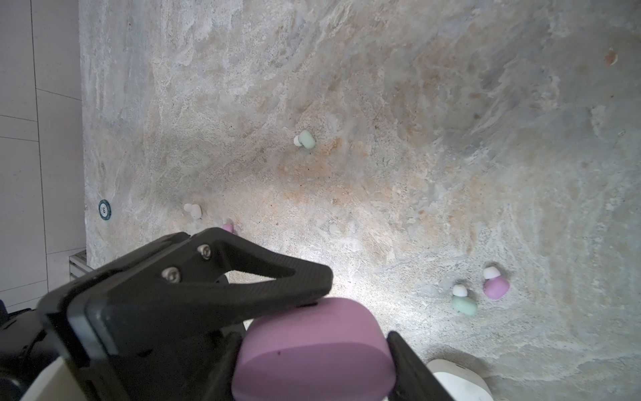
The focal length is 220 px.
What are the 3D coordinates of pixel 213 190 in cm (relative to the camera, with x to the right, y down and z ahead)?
(-14.8, -3.7, 34.8)

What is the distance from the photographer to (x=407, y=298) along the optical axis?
9.82 inches

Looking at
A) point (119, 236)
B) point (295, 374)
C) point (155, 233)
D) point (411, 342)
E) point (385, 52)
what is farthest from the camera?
point (119, 236)

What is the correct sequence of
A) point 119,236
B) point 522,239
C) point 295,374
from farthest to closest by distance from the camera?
point 119,236 > point 522,239 > point 295,374

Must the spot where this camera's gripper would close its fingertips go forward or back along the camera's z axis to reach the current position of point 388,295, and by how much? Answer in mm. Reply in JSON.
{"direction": "forward", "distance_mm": 163}

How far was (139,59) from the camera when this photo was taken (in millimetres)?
380

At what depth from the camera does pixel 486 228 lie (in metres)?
0.213

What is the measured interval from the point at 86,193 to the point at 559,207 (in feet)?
2.530

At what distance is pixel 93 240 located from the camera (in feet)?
1.669

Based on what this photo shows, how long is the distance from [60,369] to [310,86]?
0.286 m

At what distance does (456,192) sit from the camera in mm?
220

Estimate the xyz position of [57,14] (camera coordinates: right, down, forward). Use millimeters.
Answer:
(-507, -387, 457)

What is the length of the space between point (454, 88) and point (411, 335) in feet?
0.794

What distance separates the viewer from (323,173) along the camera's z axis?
0.895ft

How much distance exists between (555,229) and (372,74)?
21.4cm

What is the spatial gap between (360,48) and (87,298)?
0.286 m

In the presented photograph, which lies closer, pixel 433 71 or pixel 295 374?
pixel 295 374

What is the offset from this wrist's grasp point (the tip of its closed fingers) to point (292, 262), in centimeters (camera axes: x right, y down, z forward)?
(-0.6, -3.1, 0.8)

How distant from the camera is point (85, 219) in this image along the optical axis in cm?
51.3

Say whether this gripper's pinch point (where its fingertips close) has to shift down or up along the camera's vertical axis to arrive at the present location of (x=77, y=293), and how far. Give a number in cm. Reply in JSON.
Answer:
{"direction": "up", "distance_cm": 2.4}

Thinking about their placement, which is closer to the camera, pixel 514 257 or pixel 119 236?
pixel 514 257

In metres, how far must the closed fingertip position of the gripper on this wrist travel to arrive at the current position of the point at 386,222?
0.183

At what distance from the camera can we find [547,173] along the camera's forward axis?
7.55 inches

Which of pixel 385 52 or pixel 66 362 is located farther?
pixel 385 52

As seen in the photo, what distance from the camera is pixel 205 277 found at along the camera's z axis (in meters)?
0.105

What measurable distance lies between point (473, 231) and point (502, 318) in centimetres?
8.3

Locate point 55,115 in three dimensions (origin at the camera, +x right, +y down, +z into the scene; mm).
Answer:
(-546, -208, 485)
